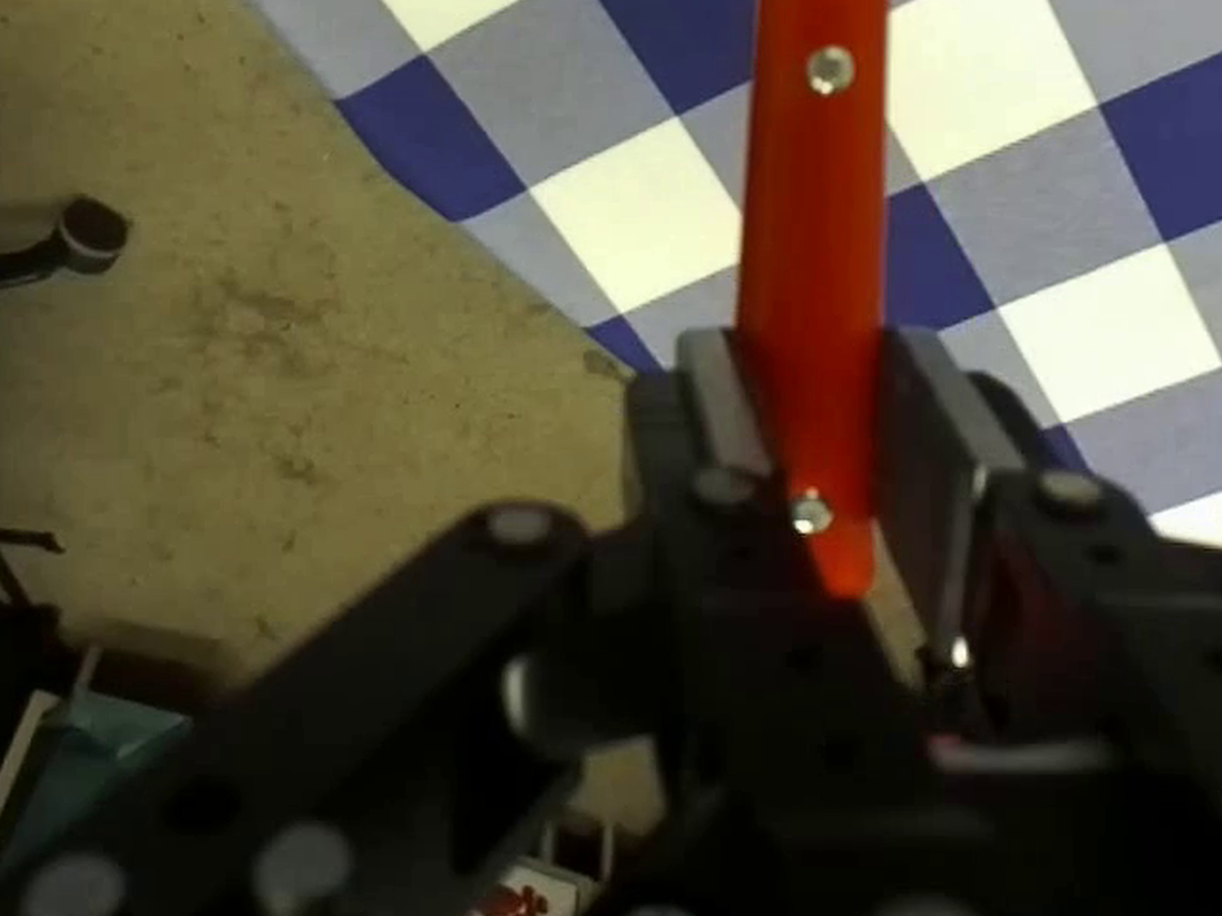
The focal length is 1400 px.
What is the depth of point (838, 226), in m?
0.156
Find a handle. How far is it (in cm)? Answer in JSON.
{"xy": [821, 115], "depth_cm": 15.5}
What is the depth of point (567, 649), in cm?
11.8
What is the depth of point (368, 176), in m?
1.234
